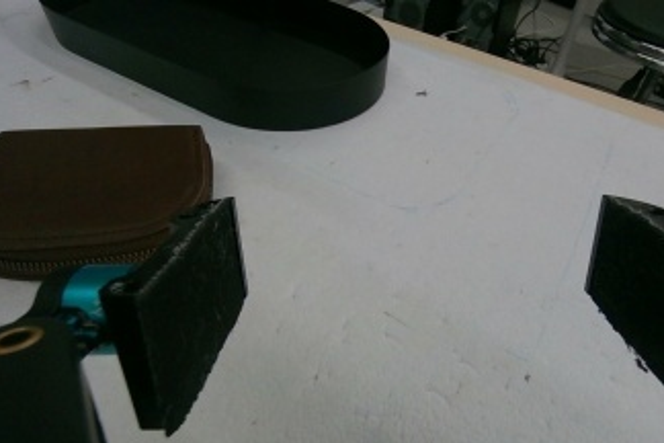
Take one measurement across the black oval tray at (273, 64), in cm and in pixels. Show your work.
Actual size ≈ 20.8 cm
Edge pixels: (101, 64), (386, 64)
Apparent size = 386 − 101 = 285 px
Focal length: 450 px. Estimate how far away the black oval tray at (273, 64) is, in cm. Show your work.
Depth = focal length × actual size / apparent size = 450 × 20.8 / 285 = 32.8 cm
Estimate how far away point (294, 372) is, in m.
0.176
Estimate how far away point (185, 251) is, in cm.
8.0
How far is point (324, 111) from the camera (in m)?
0.290
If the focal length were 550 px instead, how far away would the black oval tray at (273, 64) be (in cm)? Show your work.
Depth = focal length × actual size / apparent size = 550 × 20.8 / 285 = 40.1 cm
